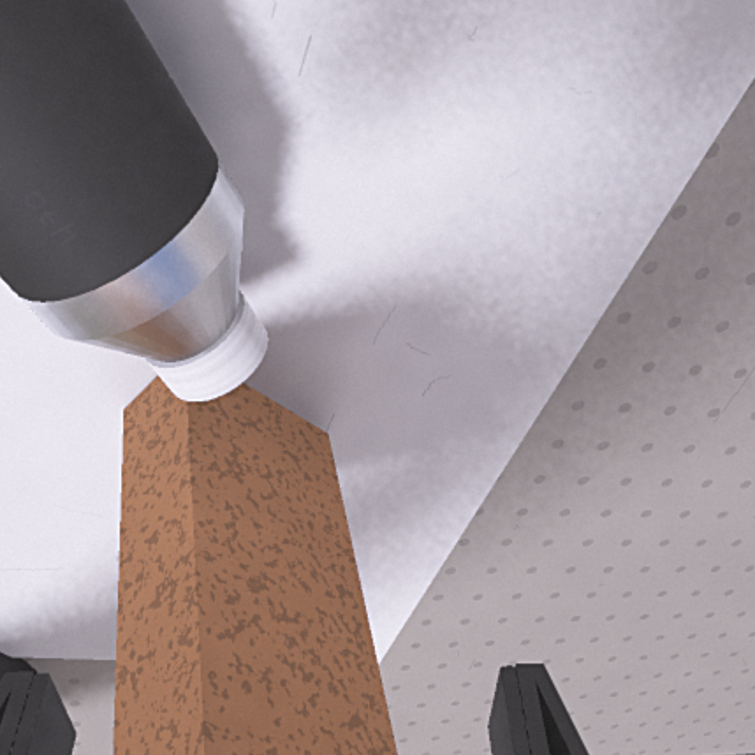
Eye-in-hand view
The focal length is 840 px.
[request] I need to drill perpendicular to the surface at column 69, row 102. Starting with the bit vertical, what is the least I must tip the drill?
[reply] 31°
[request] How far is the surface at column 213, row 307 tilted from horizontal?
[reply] 47°
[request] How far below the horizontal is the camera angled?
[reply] 48°
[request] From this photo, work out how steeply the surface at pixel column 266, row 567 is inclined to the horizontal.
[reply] 90°
